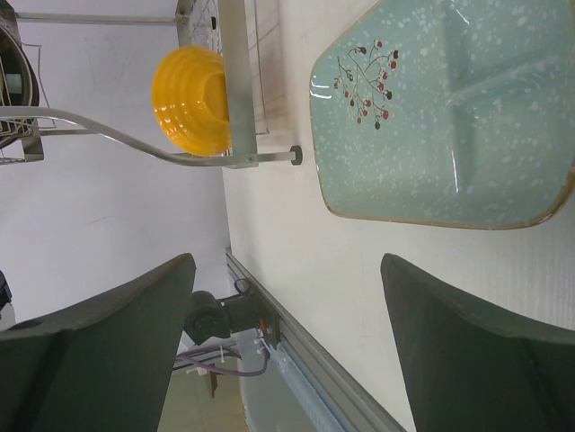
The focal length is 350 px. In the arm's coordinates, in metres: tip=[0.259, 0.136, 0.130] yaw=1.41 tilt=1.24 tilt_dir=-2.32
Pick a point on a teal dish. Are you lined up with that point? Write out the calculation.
Teal dish: at (442, 101)
Going straight down, the gripper lands at: (456, 230)
Offset right in the picture ≈ -0.034 m
Offset up in the picture ≈ 0.064 m
Picture right, in the arm's axes = (cos(yaw), sin(yaw)) = (cos(1.41), sin(1.41)) = (0.160, 0.987)
Picture up, in the arm's axes = (-sin(yaw), cos(yaw)) = (-0.987, 0.160)
Move = offset right × picture right + offset up × picture up = -0.034 × (0.160, 0.987) + 0.064 × (-0.987, 0.160) = (-0.069, -0.023) m
Goal = tip + move = (0.259, 0.136) + (-0.069, -0.023) = (0.190, 0.113) m
Length of the move = √((-0.069)² + (-0.023)²) = 0.073 m
Lined up (within 0.02 m)? 0.073 ≥ 0.02, so no
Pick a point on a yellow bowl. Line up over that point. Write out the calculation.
Yellow bowl: at (189, 85)
Going straight down, the gripper lands at: (456, 230)
Offset right in the picture ≈ -0.287 m
Offset up in the picture ≈ 0.082 m
Picture right, in the arm's axes = (cos(yaw), sin(yaw)) = (cos(1.41), sin(1.41)) = (0.160, 0.987)
Picture up, in the arm's axes = (-sin(yaw), cos(yaw)) = (-0.987, 0.160)
Move = offset right × picture right + offset up × picture up = -0.287 × (0.160, 0.987) + 0.082 × (-0.987, 0.160) = (-0.127, -0.270) m
Goal = tip + move = (0.259, 0.136) + (-0.127, -0.270) = (0.132, -0.134) m
Length of the move = √((-0.127)² + (-0.270)²) = 0.298 m
Lined up before moving (within 0.02 m)? 0.298 ≥ 0.02, so no
